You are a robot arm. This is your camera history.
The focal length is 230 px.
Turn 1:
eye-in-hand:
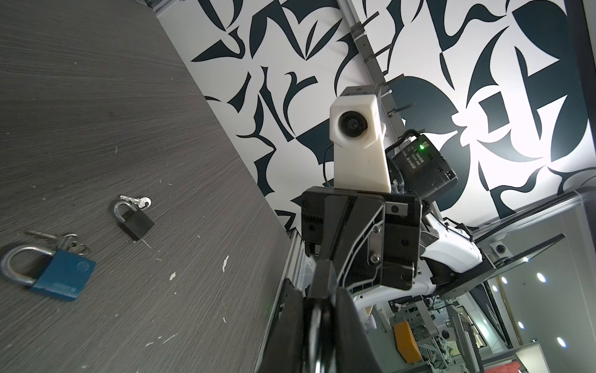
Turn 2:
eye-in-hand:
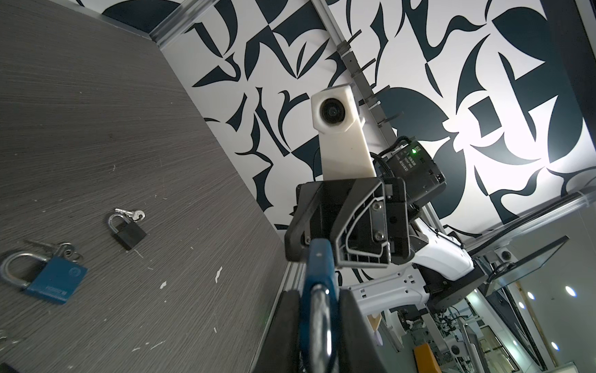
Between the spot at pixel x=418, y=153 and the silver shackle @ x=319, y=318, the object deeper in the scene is the spot at pixel x=418, y=153.
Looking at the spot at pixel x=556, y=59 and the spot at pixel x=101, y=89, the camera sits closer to the spot at pixel x=101, y=89.
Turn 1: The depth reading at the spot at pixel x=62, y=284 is 0.243 meters.
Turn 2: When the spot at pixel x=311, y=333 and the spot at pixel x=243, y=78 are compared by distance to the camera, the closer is the spot at pixel x=311, y=333.
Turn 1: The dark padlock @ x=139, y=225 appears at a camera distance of 0.332 meters.
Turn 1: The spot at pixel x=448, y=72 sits 0.585 meters from the camera.
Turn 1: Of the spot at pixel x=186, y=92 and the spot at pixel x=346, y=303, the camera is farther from the spot at pixel x=186, y=92.
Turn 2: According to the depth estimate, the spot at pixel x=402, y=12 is 0.577 meters from the camera.
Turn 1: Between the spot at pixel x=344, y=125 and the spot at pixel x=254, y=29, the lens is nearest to the spot at pixel x=344, y=125.
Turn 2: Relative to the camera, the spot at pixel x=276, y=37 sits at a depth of 0.657 meters.
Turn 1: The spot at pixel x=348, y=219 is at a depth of 0.160 meters.
